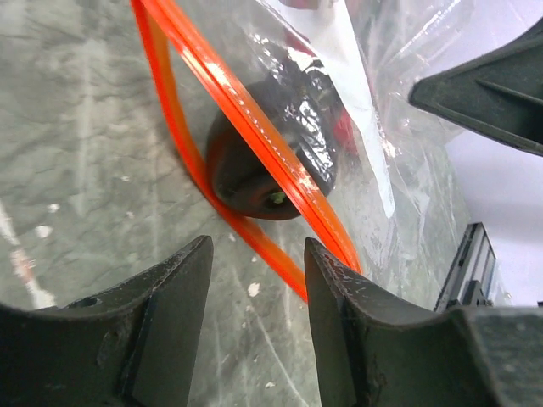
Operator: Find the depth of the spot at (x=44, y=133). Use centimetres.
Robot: 11.6 cm
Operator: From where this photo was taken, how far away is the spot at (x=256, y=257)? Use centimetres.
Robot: 17.6 cm
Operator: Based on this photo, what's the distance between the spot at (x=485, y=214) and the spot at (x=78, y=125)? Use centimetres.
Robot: 66.7 cm
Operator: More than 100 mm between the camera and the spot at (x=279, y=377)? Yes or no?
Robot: Yes
